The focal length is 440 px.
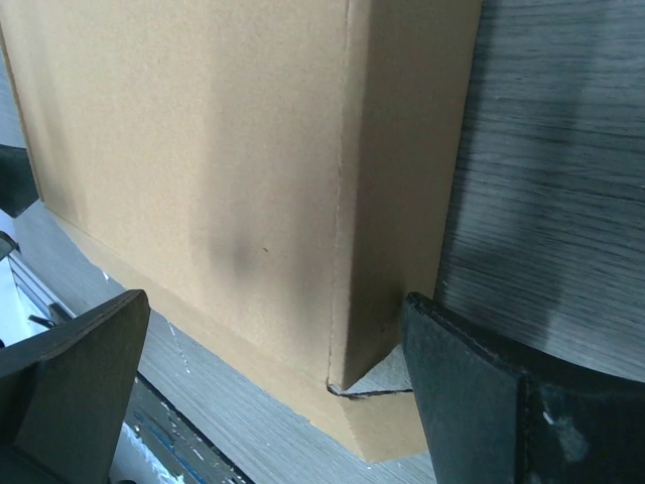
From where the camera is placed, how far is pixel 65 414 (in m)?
0.09

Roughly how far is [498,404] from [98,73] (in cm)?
19.6

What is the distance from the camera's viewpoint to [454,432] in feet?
0.35

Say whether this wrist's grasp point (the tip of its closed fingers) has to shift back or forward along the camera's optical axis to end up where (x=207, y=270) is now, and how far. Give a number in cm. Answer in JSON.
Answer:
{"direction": "forward", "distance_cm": 2.5}

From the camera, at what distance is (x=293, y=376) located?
158 millimetres

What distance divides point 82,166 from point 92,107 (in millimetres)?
43

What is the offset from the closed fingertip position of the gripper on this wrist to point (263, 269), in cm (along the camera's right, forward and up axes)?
(-0.2, 0.0, 1.0)

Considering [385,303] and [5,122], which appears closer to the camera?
[385,303]

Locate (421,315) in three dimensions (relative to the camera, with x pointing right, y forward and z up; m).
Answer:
(0.028, 0.129, -0.021)

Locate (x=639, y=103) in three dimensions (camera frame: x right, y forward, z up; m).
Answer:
(0.082, 0.122, 0.036)

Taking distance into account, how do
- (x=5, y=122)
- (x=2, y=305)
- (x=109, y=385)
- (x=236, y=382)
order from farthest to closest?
(x=2, y=305) → (x=5, y=122) → (x=236, y=382) → (x=109, y=385)

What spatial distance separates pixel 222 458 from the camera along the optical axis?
1.196 feet

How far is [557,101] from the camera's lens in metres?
0.13

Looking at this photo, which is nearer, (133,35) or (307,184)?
(307,184)

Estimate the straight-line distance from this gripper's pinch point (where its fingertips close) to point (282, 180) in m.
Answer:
0.04

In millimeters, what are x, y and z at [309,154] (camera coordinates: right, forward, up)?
(-4, 118, 24)

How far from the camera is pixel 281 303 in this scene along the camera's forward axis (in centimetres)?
14.8

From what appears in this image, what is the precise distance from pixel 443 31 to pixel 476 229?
6.8 centimetres

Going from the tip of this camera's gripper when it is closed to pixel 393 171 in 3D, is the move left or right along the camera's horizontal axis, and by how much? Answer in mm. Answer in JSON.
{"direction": "right", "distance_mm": 38}

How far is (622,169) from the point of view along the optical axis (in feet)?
0.42

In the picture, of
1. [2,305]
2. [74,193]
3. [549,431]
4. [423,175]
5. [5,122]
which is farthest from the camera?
[2,305]

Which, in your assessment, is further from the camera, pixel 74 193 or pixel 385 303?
pixel 74 193

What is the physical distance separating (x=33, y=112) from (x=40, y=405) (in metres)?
0.24

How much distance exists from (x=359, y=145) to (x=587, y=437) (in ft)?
0.24

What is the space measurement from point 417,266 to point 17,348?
0.12 metres

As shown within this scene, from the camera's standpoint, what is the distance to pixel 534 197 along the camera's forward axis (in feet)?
0.47

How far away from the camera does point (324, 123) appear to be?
0.11 meters
